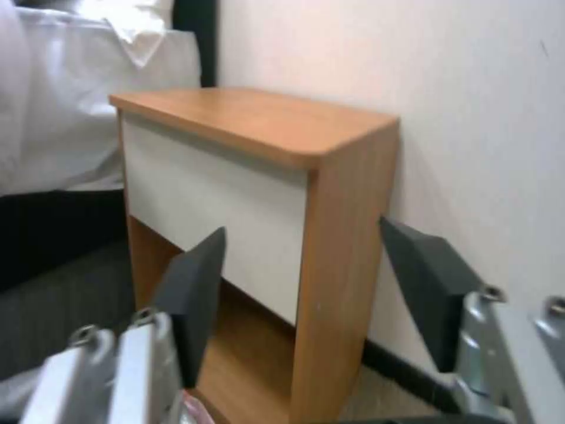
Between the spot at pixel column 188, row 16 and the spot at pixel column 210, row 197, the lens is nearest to the spot at pixel column 210, row 197.
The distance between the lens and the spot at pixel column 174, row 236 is 45.5 centimetres.
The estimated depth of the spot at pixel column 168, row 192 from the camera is 43.6 centimetres.
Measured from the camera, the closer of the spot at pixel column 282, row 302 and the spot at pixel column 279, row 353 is the spot at pixel column 282, row 302.
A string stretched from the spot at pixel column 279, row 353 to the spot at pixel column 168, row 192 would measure 33.3 centimetres.
